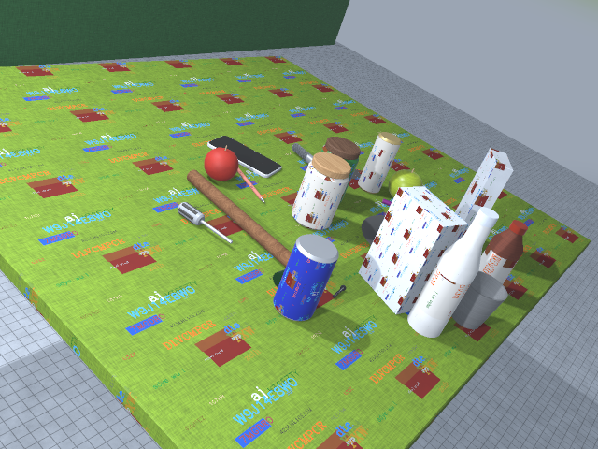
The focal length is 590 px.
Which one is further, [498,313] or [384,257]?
[498,313]

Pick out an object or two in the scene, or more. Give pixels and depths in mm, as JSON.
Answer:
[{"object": "phone", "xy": [247, 156], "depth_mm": 1275}, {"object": "bottle", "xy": [504, 252], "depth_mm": 1077}, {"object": "box", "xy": [485, 185], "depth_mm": 1152}]

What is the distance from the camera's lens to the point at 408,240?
953 millimetres

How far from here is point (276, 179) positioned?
1.250 m

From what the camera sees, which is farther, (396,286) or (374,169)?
(374,169)

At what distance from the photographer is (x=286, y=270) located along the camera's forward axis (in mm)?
870

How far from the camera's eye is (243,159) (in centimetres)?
125.8

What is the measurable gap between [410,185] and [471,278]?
435 mm

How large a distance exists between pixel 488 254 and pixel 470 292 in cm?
14.4

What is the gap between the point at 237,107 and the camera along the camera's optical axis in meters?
1.506

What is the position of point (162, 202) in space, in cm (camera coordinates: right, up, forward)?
(-24.2, 3.9, 104.1)

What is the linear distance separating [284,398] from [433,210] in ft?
1.244

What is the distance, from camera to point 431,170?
1.571 m

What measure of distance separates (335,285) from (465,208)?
379mm

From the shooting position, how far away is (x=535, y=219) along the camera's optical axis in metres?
1.526

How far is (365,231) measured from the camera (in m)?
1.159

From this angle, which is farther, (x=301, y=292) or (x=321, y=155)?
(x=321, y=155)

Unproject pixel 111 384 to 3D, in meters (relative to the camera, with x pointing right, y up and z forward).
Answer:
(-0.227, -0.194, 0.713)
